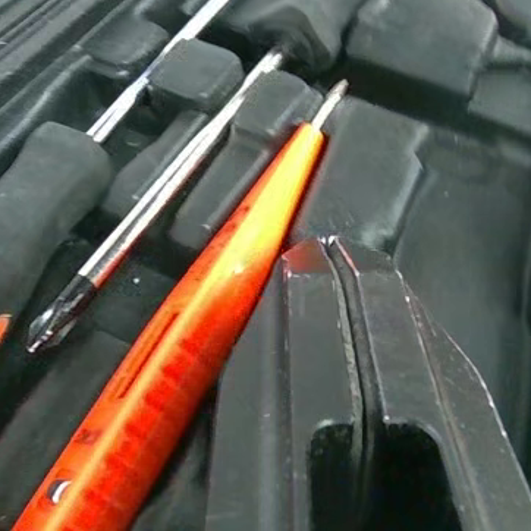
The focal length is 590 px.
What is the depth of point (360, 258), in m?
0.090
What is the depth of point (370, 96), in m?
0.154
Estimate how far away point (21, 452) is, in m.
0.092
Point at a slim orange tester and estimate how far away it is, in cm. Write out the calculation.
Position in the image: (178, 373)
Endpoints: (138, 340), (209, 387)
Size in pixels = sqrt((209 - 138)^2 + (387 - 340)^2) = 85 px
Physical size ≈ 1.4 cm
Distance from the camera = focal length * physical size / size in pixels = 590 * 1.4 / 85 = 9.7 cm
